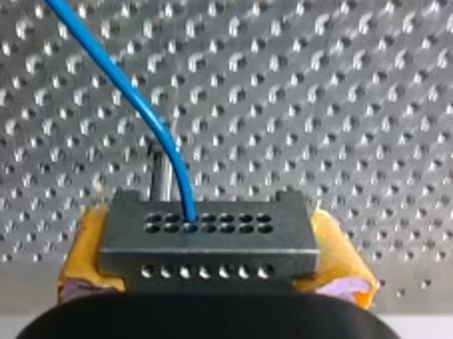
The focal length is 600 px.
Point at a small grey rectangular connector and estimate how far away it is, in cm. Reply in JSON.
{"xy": [248, 246], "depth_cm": 12.0}
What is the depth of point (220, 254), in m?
0.119
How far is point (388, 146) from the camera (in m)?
0.327
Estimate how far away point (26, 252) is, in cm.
39.2
